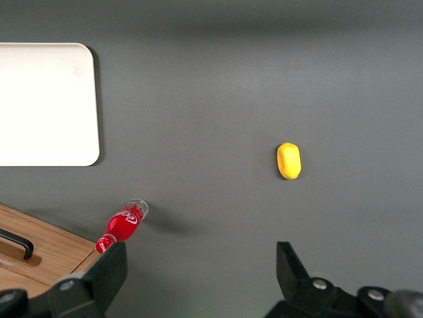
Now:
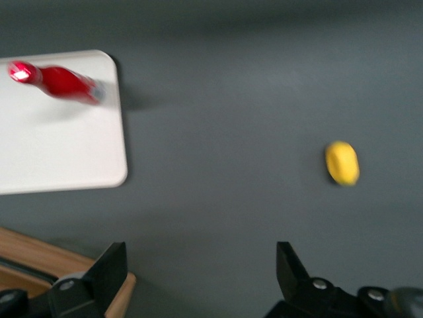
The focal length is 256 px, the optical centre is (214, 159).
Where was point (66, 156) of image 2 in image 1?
[45, 136]
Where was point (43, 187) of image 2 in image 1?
[23, 163]
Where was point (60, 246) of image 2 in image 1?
[36, 217]
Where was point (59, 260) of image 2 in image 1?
[33, 228]
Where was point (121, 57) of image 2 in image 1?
[100, 50]
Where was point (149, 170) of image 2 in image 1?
[120, 154]
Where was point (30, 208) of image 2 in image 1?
[9, 181]
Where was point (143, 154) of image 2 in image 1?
[115, 139]
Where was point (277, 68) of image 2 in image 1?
[238, 72]
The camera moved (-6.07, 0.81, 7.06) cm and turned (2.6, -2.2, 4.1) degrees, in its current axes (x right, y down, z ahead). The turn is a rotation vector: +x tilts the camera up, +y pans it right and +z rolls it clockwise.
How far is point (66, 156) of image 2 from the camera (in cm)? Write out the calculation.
In image 1: (45, 136)
Lens distortion: small
Corrected for the turn = (45, 136) rotated by (-2.6, 2.2, -4.1) degrees = (58, 160)
Shift in x = 58 - 66 = -8 px, too small to triangulate
Depth by eye ≈ 51.8 cm
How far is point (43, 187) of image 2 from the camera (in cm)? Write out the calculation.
In image 1: (23, 163)
Lens distortion: small
Corrected for the turn = (23, 163) rotated by (-2.6, 2.2, -4.1) degrees = (39, 187)
Shift in x = 39 - 43 = -4 px, too small to triangulate
Depth by eye ≈ 52.5 cm
